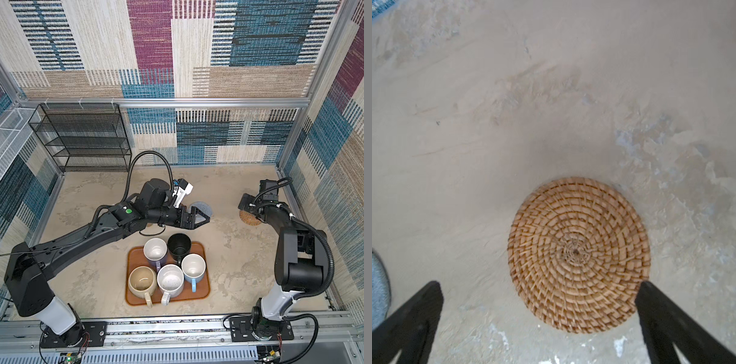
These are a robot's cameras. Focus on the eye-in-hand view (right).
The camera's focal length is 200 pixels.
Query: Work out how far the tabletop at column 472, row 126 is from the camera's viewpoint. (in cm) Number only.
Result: 19.1
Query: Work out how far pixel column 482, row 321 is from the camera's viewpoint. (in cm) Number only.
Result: 16.7
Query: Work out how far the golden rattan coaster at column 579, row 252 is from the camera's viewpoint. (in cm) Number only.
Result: 16.0
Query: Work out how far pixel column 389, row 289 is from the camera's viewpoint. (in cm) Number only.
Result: 18.4
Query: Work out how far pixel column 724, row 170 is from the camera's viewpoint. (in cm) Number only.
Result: 15.5
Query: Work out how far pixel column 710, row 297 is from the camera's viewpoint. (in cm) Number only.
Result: 14.6
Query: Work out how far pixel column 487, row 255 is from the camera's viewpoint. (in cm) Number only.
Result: 17.3
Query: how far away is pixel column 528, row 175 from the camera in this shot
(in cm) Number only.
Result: 17.7
